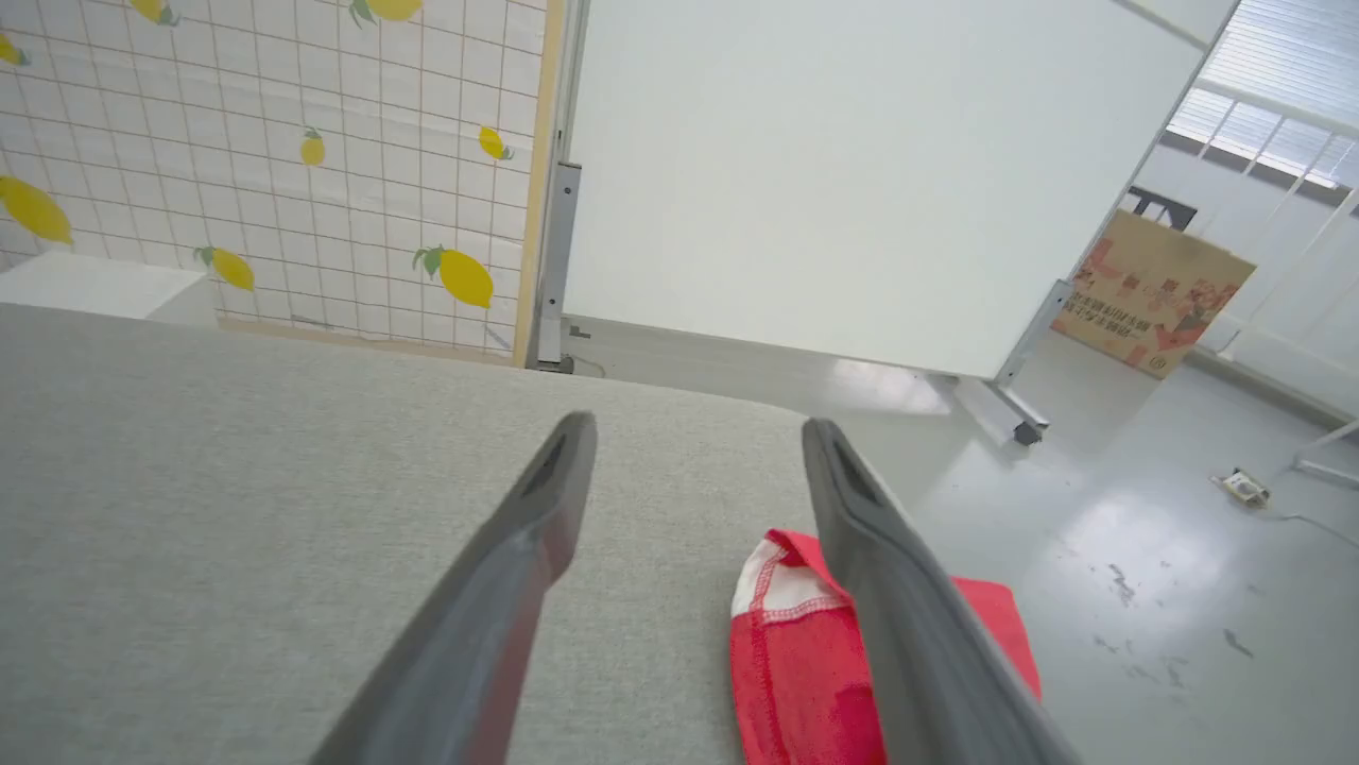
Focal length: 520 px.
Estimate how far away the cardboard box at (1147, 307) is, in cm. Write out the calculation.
True span ≈ 48.3 cm
Endpoints: (1123, 360), (1182, 234)
Span in pixels = sqrt((1182 - 1123)^2 + (360 - 234)^2) = 139 px
Depth = focal length * true span / span in pixels = 520 * 48.3 / 139 = 180.7 cm
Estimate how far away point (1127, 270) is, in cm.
192.9
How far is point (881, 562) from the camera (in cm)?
7.3
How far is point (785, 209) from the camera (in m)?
1.00
